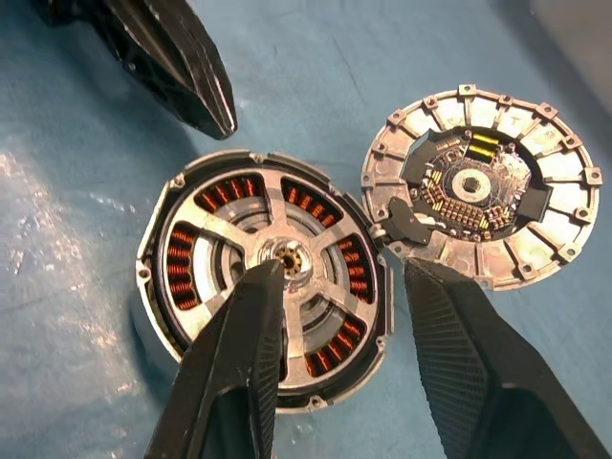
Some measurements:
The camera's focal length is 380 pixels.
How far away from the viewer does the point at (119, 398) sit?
119 mm
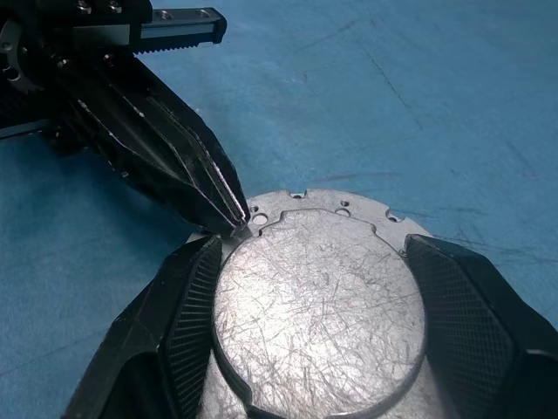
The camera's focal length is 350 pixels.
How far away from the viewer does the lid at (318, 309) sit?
86 mm
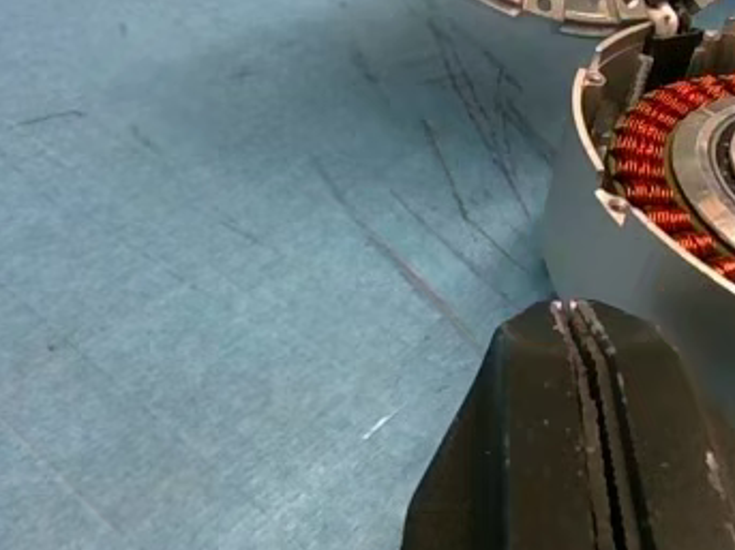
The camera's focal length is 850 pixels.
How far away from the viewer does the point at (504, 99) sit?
172 mm
